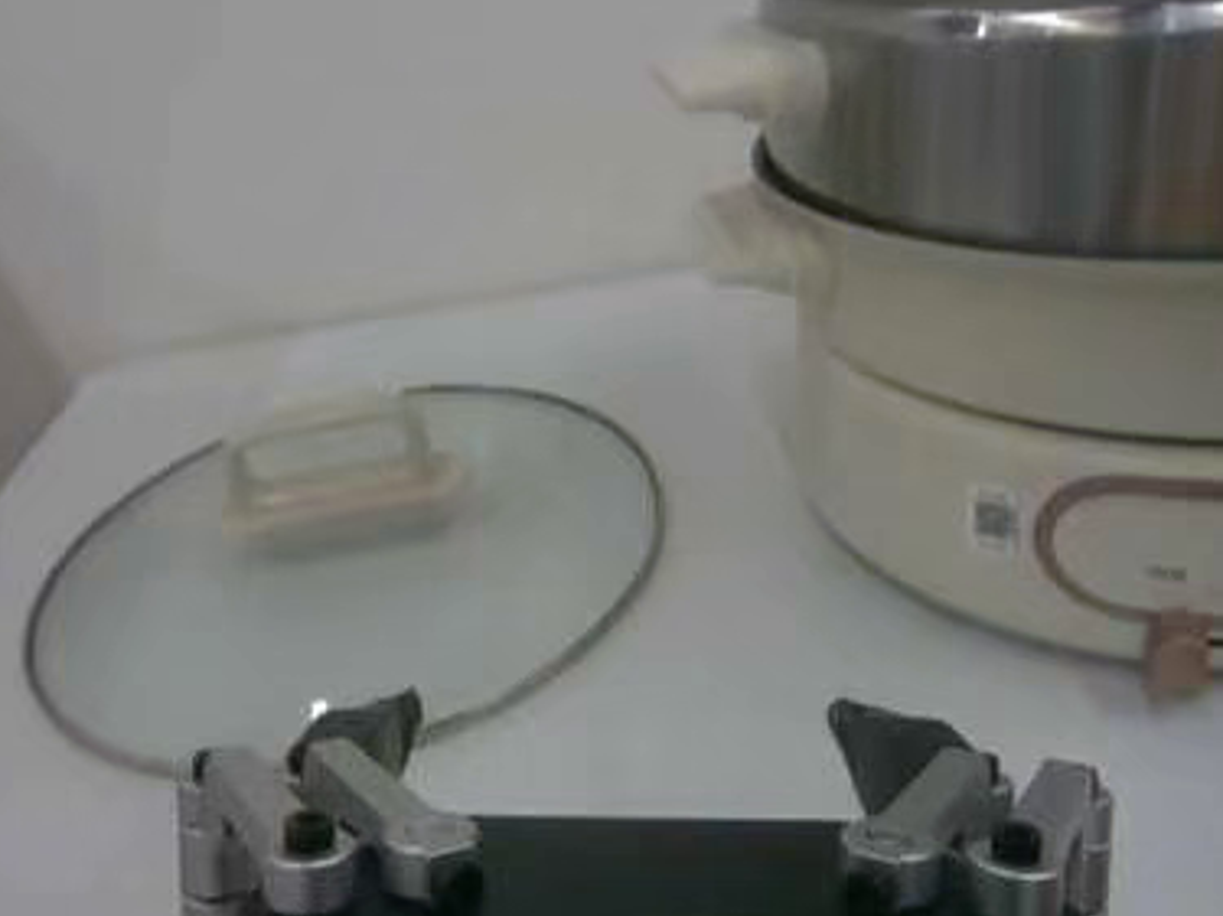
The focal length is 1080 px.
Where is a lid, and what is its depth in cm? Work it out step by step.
Pixel: (402, 542)
Edges: (28, 635), (660, 520)
Apparent span = sqrt((660 - 28)^2 + (635 - 520)^2) = 642 px
True span ≈ 27.5 cm
Distance from the camera = focal length * true span / apparent span = 1080 * 27.5 / 642 = 46.3 cm
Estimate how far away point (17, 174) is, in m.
0.662
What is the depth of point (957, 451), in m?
0.339
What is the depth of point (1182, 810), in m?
0.305
